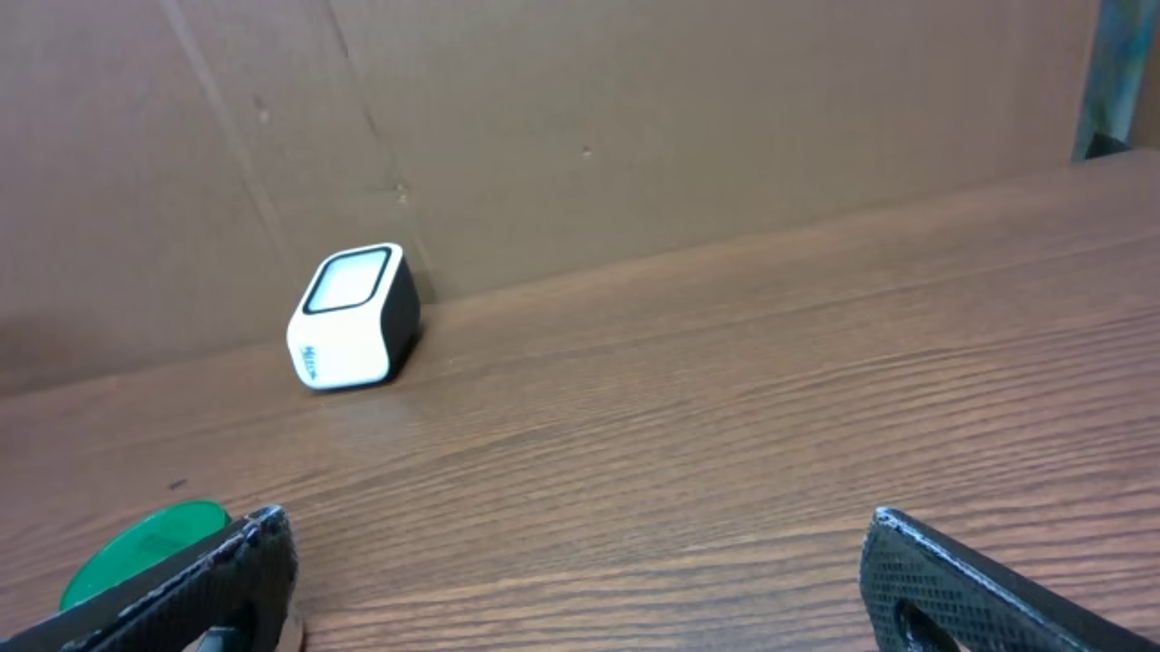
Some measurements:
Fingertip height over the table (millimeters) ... 171
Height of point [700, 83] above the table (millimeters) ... 156
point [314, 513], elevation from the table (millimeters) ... 0
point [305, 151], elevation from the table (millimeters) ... 183
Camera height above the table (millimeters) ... 245
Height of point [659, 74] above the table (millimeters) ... 172
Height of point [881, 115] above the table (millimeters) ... 89
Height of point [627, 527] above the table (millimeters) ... 0
